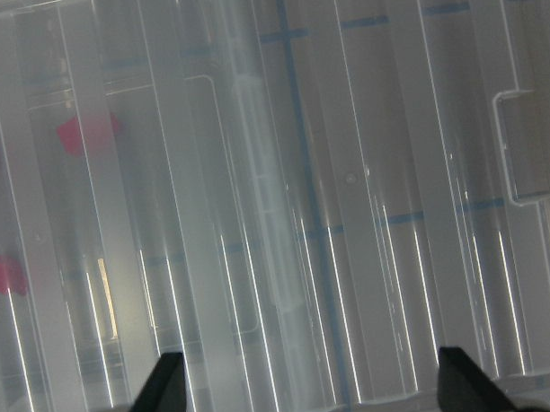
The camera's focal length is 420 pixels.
Question: how far is the spot at [151, 117] from the spot at [71, 168] in real life
Give it in cm.
Answer: ~11.2 cm

Question: Find the distance between the spot at [115, 119] and the camera. Give it in cm.
Answer: ~49.6 cm

Question: Depth of the spot at [359, 364] from the viewer? Give it in cm.
Answer: ~50.3 cm

Question: What's the distance to the spot at [430, 197] from the camera position? Give it in cm.
Answer: ~50.2 cm

Question: Straight-line distance, the spot at [430, 197] to the spot at [424, 249]? Give it in cm.
Answer: ~6.3 cm

